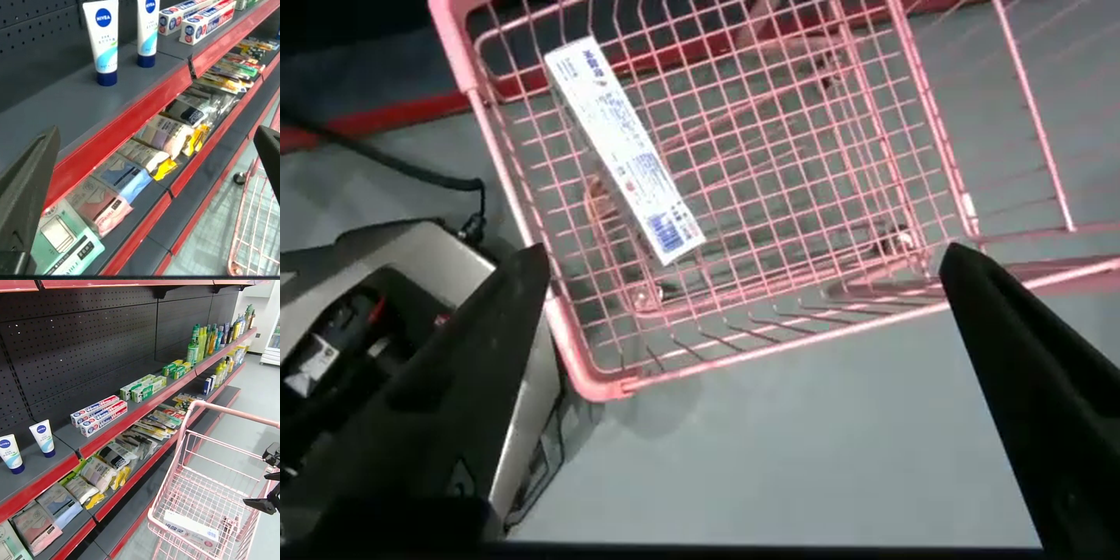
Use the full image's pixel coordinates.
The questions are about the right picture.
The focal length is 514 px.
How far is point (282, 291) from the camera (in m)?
0.824
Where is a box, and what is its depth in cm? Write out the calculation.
Position in the image: (624, 150)
Endpoints: (564, 45), (682, 255)
Size in the image = √((682 − 564)² + (255 − 45)²) = 241 px
True size ≈ 19.7 cm
Depth = focal length × true size ÷ size in the image = 514 × 19.7 ÷ 241 = 42.0 cm
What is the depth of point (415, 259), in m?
0.835
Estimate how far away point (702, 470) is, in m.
1.082
